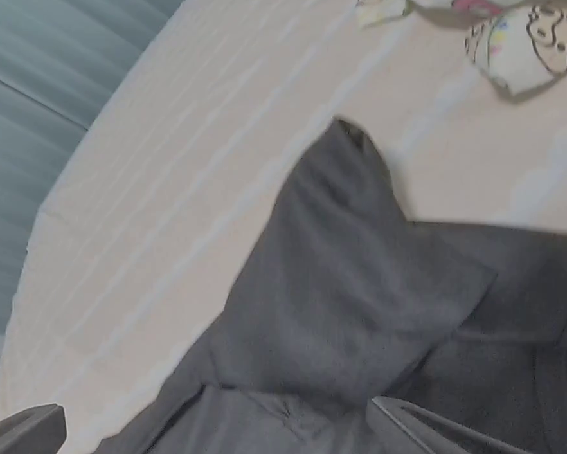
Not the pixel distance, the real one: how far is the point at (x=42, y=179) from the point at (x=331, y=106), in cm?
Answer:
156.9 centimeters
Measure the point at (x=274, y=351) to the point at (x=328, y=426), straight line. [cm]
Answer:
4.5 centimeters
distance the point at (x=391, y=223) and the point at (x=505, y=243)
[cm]
Answer:
5.0 centimeters
Tell me which of the point at (x=274, y=351) and the point at (x=42, y=179) sits nearer to the lens.
Answer:
The point at (x=274, y=351)
